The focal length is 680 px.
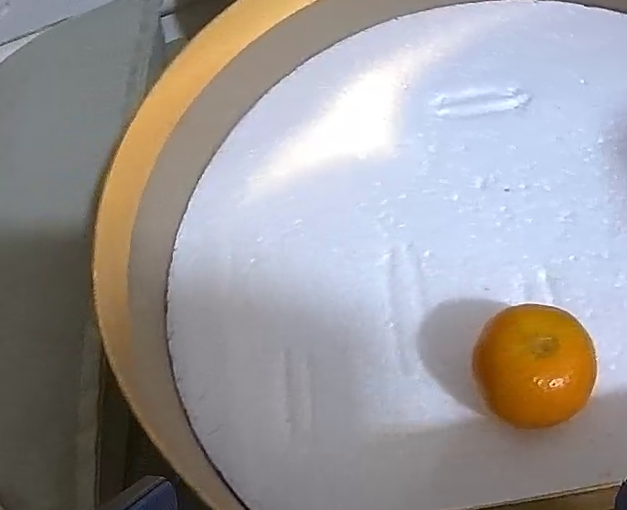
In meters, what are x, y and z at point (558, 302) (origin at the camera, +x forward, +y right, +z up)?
(0.268, 0.101, -0.019)

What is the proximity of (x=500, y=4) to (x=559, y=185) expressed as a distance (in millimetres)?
137

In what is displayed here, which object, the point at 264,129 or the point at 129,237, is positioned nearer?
the point at 129,237

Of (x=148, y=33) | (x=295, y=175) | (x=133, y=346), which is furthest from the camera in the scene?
(x=148, y=33)

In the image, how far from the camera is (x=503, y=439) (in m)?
0.24

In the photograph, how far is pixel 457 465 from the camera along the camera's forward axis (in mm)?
243

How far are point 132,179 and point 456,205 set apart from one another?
14.8cm

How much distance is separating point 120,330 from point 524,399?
15.4 cm

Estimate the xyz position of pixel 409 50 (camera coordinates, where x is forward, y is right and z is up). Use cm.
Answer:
(36.8, 5.1, 11.5)

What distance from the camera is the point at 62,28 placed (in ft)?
1.60

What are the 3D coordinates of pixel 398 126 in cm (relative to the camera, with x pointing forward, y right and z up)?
(34.2, 4.2, 6.6)

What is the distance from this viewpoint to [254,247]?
0.32 meters

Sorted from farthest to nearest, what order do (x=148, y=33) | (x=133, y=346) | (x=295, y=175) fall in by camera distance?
1. (x=148, y=33)
2. (x=295, y=175)
3. (x=133, y=346)

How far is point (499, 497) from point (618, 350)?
3.01 inches

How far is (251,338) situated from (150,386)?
0.176ft

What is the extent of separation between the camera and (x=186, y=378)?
0.30m

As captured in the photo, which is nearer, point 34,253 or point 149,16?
point 34,253

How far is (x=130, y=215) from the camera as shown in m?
0.30

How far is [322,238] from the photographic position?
0.32 m

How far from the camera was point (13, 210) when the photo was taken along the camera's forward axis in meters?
0.40

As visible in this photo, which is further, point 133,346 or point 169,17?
point 169,17

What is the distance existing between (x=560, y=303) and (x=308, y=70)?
7.76 inches

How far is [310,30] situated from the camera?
1.212ft
